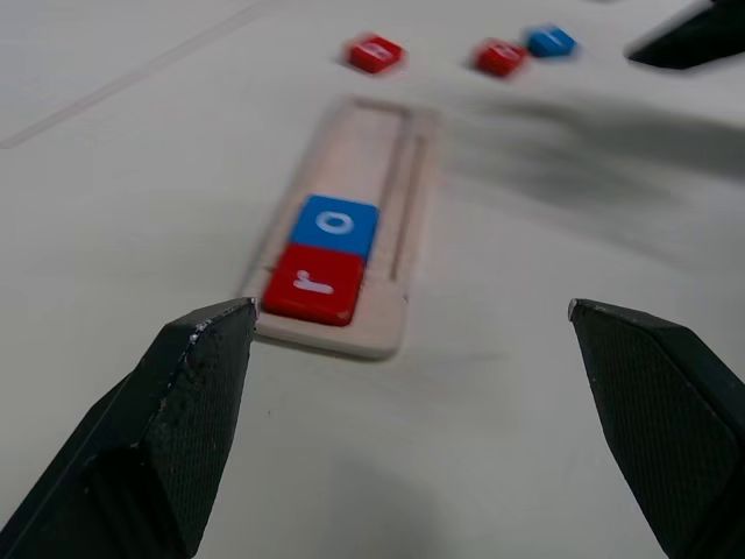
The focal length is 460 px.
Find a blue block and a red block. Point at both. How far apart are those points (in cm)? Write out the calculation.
Blue block: at (334, 224), depth ≈ 18.9 cm
Red block: at (374, 52), depth ≈ 29.7 cm
Difference in the image plane ≈ 12.6 cm
Depth difference = 29.7 - 18.9 = 10.8 cm
Total distance = √(difference in the image plane² + depth difference²) = √(12.6² + 10.8²) = 16.6 cm
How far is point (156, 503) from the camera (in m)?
0.060
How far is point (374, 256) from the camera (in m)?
0.186
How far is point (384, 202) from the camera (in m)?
0.209
